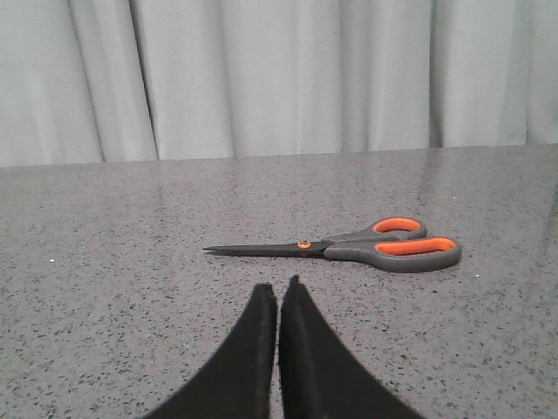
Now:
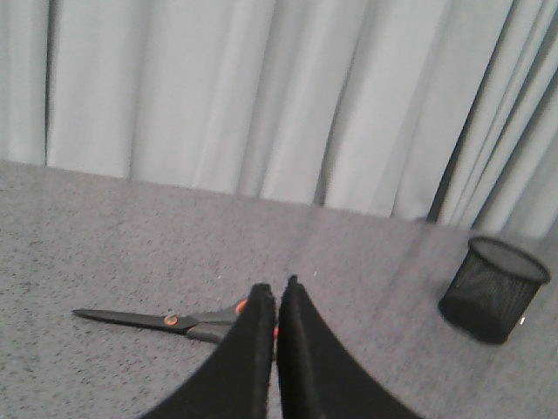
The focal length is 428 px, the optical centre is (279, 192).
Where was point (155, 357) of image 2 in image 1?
[296, 277]
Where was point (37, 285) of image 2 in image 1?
[167, 236]
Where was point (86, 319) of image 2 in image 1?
[219, 255]
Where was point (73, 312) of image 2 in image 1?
[204, 251]
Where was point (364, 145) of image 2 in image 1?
[475, 63]
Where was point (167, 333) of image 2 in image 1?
[304, 258]
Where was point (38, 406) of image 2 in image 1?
[185, 324]
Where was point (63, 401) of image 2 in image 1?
[207, 318]
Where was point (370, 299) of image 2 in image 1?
[534, 210]
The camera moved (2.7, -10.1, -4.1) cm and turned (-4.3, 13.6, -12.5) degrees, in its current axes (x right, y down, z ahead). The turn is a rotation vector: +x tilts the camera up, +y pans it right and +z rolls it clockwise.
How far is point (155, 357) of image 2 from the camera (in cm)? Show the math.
Match in image 1: (296, 277)
Lens distortion: small
With the camera's turn undone = (296, 277) rotated by (4.3, -13.6, 12.5) degrees = (179, 236)
Parallax in y = 236 - 357 = -121 px
Pixels from centre = 236 - 192 = 44 px
Depth = (focal length * move down - pixels from centre * move ahead) / parallax = (428 * (-10.1) - 44 * (-4.1)) / (-121) = (-4322.8 - (-180.4)) / (-121) = -4142.4 / (-121) = 34.2 cm
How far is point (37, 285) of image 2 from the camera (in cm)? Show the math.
Match in image 1: (167, 236)
Lens distortion: small
With the camera's turn undone = (167, 236) rotated by (4.3, -13.6, 12.5) degrees = (46, 167)
Parallax in y = 167 - 285 = -118 px
Pixels from centre = 167 - 192 = -25 px
Depth = (focal length * move down - pixels from centre * move ahead) / parallax = (428 * (-10.1) - (-25) * (-4.1)) / (-118) = (-4322.8 - 102.5) / (-118) = -4425.3 / (-118) = 37.5 cm
